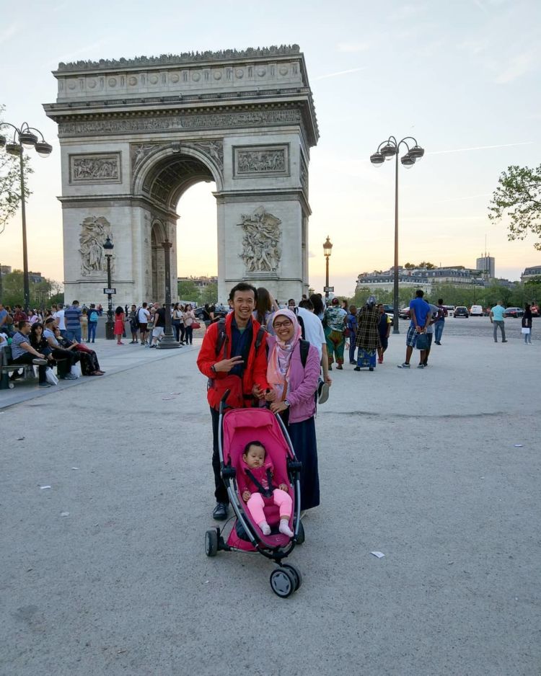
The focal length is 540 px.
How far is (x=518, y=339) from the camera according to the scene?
23.3 meters

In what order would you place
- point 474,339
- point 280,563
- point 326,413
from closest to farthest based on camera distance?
point 280,563 → point 326,413 → point 474,339

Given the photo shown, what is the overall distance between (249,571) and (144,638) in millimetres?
849

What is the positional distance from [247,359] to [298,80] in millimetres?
28211

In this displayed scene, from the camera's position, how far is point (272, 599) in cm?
298

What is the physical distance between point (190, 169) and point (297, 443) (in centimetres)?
3233

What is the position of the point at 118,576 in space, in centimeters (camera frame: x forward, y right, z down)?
(321, -91, 143)

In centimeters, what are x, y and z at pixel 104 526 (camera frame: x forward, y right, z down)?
(395, -121, 138)

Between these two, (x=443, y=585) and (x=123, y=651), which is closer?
(x=123, y=651)

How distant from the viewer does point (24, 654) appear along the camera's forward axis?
2.52 meters

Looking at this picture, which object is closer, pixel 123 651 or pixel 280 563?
pixel 123 651

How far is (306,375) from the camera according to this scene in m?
3.97

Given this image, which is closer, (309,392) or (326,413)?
(309,392)

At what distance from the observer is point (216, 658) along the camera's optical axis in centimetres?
247

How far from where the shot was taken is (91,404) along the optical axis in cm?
860

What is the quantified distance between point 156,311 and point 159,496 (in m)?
17.4

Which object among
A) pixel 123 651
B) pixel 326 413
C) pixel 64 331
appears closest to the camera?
pixel 123 651

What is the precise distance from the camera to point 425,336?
1277cm

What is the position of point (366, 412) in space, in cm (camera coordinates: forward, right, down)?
(778, 138, 108)

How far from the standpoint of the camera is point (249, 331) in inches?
155

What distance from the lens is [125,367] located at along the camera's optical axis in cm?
1350

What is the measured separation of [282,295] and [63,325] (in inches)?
529

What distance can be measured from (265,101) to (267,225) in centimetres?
641
